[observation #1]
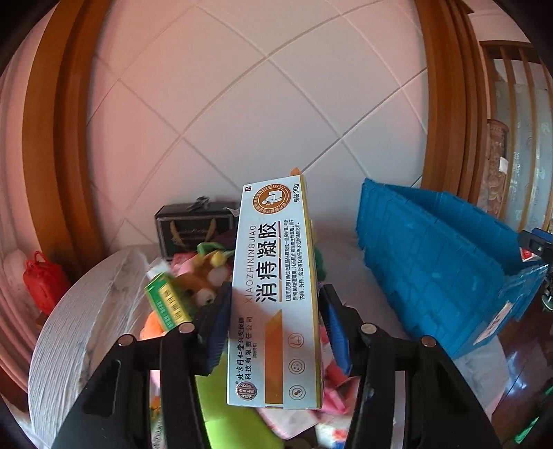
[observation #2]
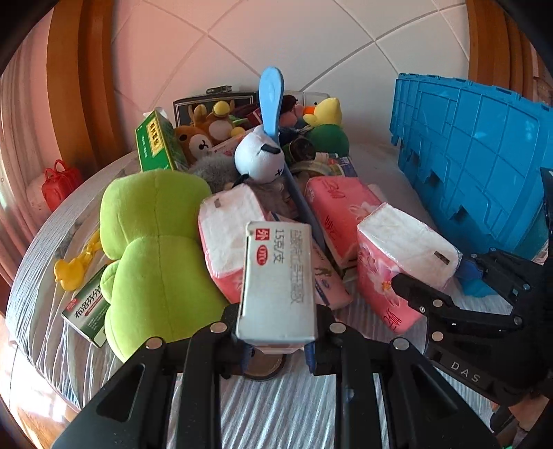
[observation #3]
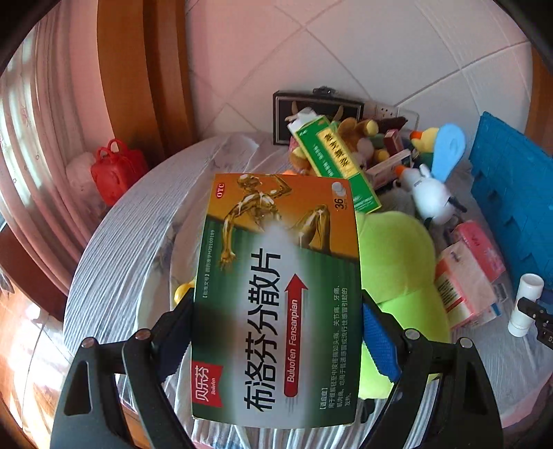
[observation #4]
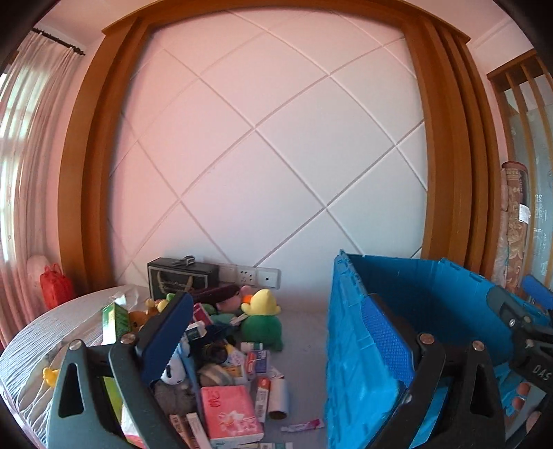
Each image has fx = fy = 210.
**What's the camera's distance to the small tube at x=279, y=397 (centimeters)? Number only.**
35.2

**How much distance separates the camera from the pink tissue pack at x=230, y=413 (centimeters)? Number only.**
25.8

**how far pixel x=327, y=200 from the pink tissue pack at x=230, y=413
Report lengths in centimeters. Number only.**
74.1

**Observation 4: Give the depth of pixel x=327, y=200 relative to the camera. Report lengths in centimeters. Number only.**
79.2

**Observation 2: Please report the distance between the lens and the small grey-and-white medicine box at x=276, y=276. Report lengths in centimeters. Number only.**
8.3

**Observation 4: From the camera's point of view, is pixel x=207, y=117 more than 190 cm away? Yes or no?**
no

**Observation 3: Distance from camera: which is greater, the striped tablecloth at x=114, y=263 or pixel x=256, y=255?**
striped tablecloth at x=114, y=263

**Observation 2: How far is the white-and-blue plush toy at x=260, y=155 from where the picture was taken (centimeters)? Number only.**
23.6

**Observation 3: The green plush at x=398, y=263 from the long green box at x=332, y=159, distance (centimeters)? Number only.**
16.8

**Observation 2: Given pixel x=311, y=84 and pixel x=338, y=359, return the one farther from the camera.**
pixel x=311, y=84

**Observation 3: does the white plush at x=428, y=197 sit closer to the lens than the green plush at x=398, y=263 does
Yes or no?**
no

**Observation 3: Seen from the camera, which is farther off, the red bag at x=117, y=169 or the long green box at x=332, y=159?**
red bag

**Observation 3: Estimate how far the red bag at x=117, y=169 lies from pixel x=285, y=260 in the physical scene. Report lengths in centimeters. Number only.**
77.3

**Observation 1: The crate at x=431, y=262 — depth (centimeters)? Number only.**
31.8

